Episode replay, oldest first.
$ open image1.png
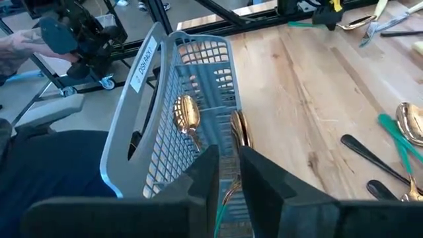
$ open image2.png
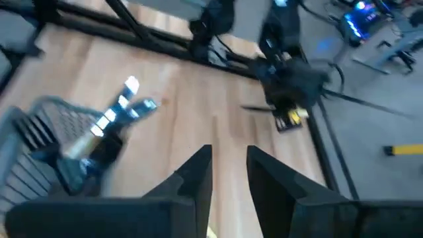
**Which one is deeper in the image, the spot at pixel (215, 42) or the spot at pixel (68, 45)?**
the spot at pixel (215, 42)

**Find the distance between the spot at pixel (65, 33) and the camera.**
approx. 0.492 meters

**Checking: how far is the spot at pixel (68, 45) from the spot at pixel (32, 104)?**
approx. 0.163 meters

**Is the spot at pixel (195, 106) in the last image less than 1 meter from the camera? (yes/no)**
yes

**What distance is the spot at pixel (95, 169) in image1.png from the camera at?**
approx. 0.558 meters

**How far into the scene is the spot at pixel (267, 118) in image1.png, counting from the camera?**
approx. 0.385 meters

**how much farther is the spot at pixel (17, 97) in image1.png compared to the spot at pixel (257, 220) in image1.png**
approx. 2.124 meters

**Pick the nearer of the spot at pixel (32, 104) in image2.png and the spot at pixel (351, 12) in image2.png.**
the spot at pixel (32, 104) in image2.png

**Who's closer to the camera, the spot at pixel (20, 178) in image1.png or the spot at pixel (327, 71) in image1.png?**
the spot at pixel (327, 71) in image1.png

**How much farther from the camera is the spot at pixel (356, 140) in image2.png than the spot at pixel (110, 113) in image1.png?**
0.297 meters

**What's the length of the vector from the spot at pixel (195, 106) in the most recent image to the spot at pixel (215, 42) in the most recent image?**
approx. 0.241 meters

